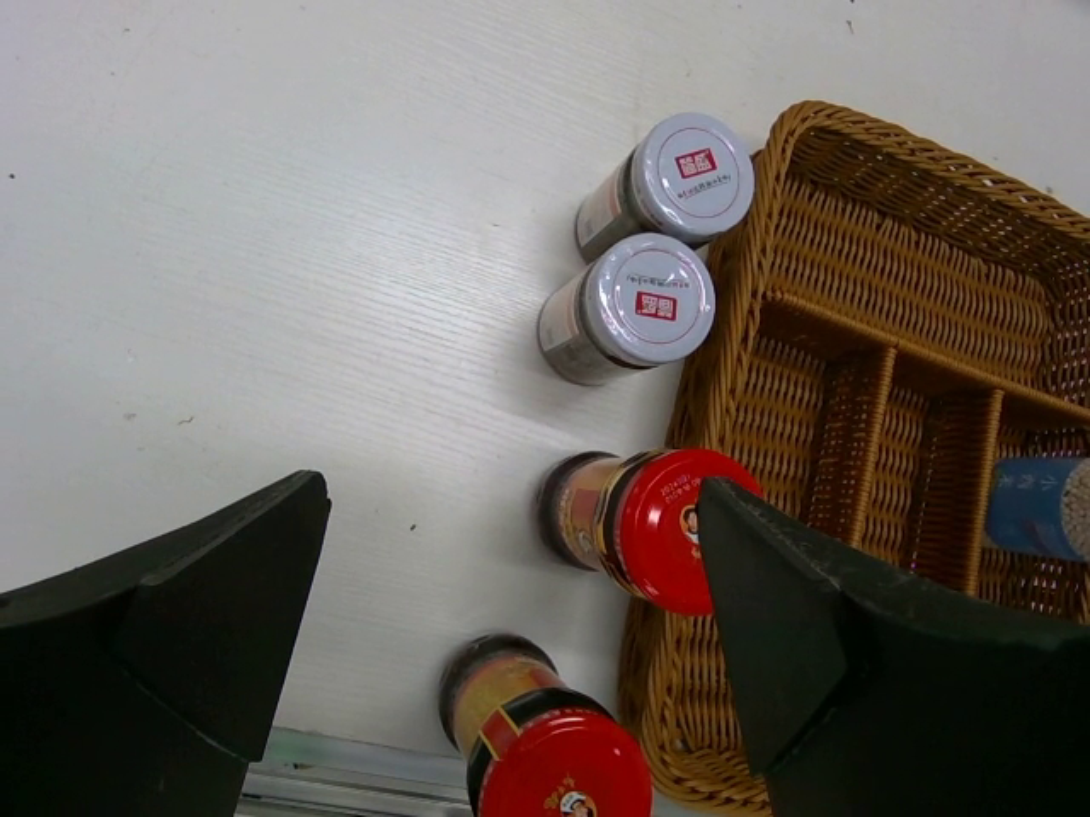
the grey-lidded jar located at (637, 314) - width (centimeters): 5.5
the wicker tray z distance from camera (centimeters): 38.2
